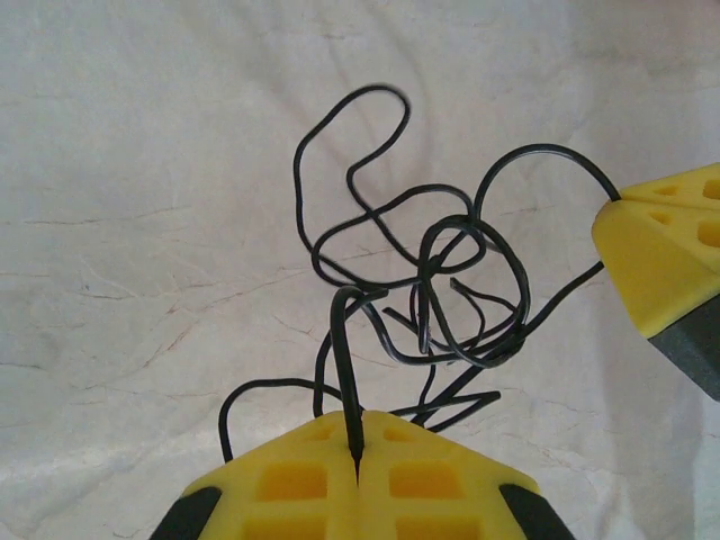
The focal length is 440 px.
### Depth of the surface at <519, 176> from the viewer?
20.9 centimeters.

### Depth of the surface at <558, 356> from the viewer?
24.2 centimeters.

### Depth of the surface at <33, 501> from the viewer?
13.0 centimeters.

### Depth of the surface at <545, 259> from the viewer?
22.6 centimeters.

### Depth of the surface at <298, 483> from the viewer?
7.3 centimeters.

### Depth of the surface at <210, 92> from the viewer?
13.9 centimeters.

